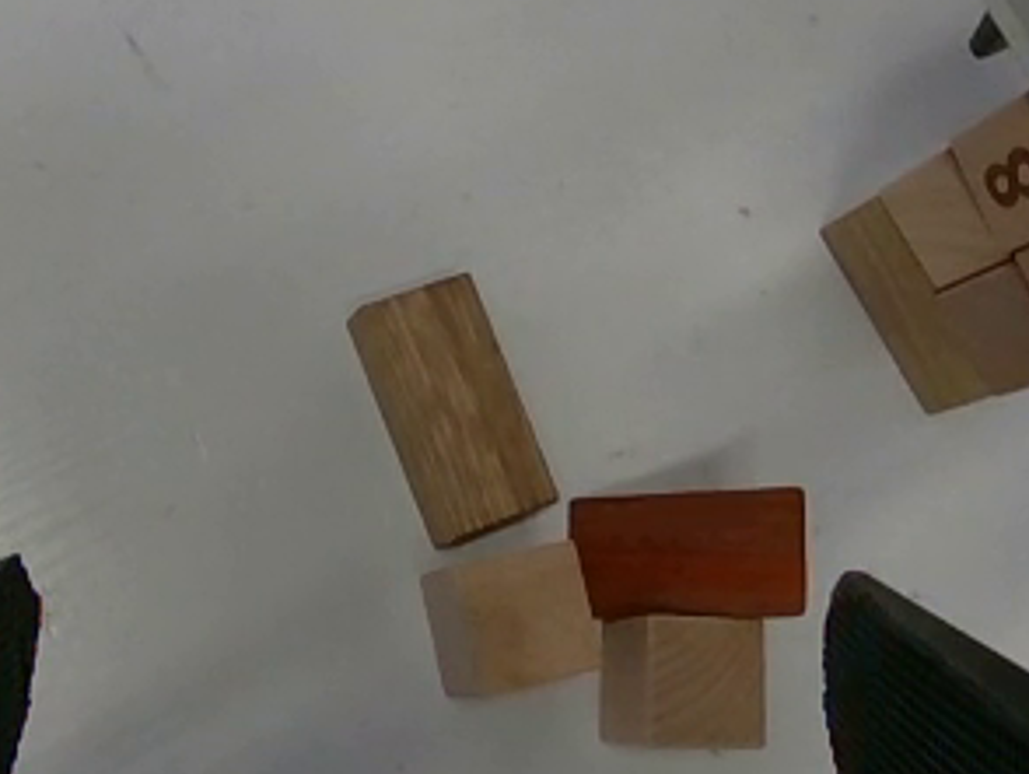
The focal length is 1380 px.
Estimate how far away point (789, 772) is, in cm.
34.7
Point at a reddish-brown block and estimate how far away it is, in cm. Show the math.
Pixel: (701, 551)
Endpoints: (685, 496), (691, 615)
Span in pixels = √((691 − 685)² + (615 − 496)²) = 119 px
True span ≈ 2.8 cm
Distance = focal length × true span / span in pixels = 1380 × 2.8 / 119 = 32.5 cm
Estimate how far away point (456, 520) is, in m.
0.320
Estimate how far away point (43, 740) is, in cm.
29.9
